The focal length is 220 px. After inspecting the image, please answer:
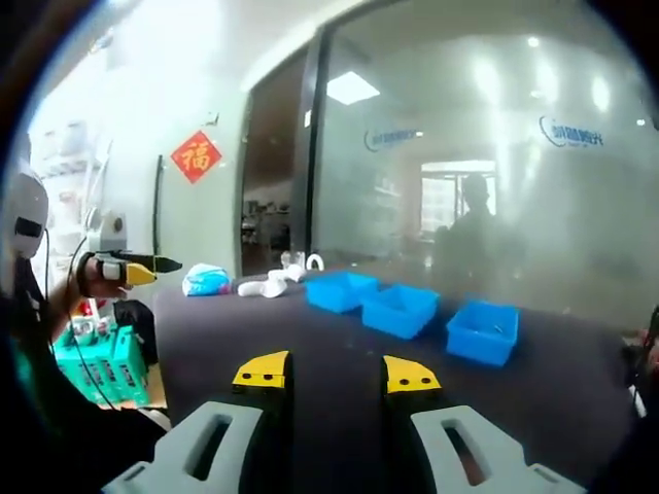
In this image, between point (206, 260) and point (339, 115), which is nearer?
point (339, 115)

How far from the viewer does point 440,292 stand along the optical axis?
635 millimetres

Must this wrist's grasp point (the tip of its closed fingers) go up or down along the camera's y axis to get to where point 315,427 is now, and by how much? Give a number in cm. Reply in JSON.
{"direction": "down", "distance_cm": 12.1}

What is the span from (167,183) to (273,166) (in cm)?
87.1

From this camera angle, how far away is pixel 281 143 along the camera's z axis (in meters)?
1.26

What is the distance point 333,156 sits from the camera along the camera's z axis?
2.901 ft

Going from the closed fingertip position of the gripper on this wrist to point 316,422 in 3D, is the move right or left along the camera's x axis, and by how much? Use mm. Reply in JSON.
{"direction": "left", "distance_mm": 37}

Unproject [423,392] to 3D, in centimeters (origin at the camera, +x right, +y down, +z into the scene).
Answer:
(3.2, 5.4, 6.8)

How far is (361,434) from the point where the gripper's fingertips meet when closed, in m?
0.13

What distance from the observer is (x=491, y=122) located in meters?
0.45

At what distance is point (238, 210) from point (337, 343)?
1602 mm

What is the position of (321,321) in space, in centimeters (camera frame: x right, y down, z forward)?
(-4.0, 13.8, 42.9)

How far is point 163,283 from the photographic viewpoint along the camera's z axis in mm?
1251

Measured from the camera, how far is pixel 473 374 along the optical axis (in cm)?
23.9

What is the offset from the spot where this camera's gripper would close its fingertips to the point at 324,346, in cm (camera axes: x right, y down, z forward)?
(-3.9, 9.6, 20.7)

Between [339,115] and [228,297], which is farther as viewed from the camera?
[339,115]

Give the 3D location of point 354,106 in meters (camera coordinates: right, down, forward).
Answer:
(0.056, -0.629, 0.776)

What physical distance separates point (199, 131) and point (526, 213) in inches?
80.13

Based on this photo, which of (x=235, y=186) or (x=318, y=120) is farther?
(x=235, y=186)

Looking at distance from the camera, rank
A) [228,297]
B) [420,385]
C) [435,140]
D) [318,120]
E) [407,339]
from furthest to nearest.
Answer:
[318,120] > [435,140] > [228,297] > [407,339] > [420,385]

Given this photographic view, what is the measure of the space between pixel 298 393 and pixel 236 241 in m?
1.66

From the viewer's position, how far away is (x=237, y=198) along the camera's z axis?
1.59m

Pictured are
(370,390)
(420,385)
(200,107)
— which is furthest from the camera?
(200,107)

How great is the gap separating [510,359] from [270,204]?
1.51 metres

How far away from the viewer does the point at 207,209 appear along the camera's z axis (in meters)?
1.45

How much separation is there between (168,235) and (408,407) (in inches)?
71.18

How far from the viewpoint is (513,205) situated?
17.89 inches
